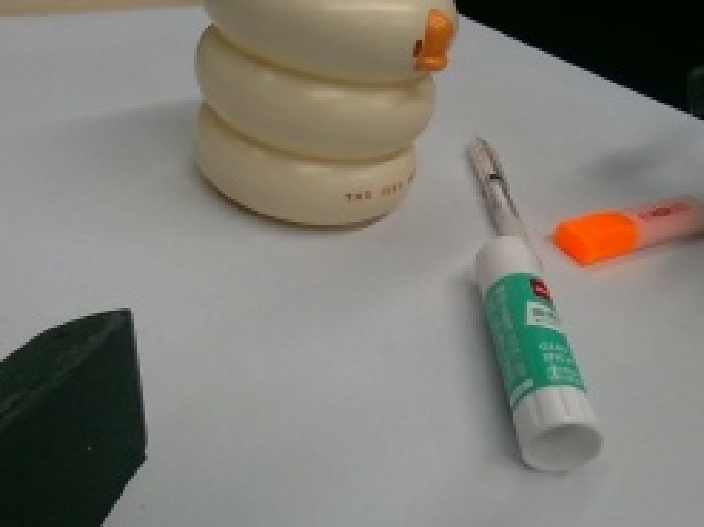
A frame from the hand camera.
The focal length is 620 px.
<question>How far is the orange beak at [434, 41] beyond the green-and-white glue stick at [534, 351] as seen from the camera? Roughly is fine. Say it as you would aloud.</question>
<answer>thirty-two millimetres</answer>
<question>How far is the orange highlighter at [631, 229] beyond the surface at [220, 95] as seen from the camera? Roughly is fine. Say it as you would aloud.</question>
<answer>sixty-three millimetres</answer>
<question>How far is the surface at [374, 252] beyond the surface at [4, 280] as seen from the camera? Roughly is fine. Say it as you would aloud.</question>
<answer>fifty-five millimetres</answer>
